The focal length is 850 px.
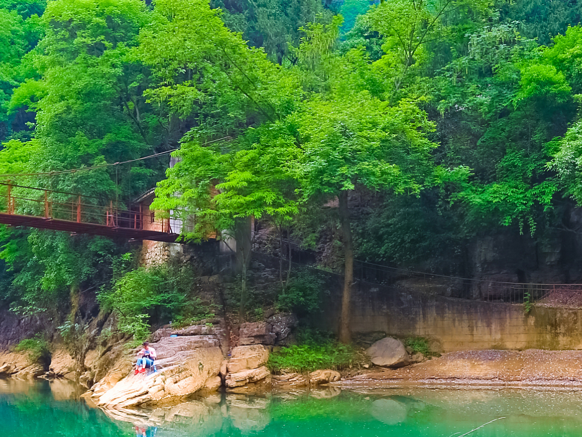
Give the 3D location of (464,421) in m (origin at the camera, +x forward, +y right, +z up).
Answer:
(13.40, 2.78, -3.24)

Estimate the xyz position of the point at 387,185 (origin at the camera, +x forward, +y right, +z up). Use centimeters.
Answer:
(1923, 217, 73)

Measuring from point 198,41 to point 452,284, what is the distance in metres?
9.15

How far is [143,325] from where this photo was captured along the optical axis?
1992cm

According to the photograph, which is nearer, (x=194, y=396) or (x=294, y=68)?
(x=194, y=396)

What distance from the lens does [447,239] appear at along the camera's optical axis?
22.5m

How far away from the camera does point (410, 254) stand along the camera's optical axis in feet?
73.8

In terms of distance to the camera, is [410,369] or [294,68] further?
[294,68]

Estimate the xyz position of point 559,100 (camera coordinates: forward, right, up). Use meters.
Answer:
(20.57, 6.43, 2.79)

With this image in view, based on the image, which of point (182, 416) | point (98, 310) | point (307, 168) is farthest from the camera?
point (98, 310)

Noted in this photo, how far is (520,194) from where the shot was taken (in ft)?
65.4

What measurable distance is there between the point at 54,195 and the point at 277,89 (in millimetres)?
6958

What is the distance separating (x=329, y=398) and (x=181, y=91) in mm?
9325

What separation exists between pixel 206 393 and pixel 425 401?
4.96 metres

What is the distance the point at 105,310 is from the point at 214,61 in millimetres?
7206

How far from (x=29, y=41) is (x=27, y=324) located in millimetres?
12413

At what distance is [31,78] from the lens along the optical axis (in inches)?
1238

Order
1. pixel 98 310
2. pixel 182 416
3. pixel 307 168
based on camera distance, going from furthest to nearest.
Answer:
1. pixel 98 310
2. pixel 307 168
3. pixel 182 416

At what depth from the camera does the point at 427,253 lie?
2287 centimetres

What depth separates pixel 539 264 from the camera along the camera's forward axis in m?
22.6

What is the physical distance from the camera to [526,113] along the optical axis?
21050 millimetres

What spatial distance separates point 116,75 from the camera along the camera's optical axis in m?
24.5

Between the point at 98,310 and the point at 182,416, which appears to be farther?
the point at 98,310
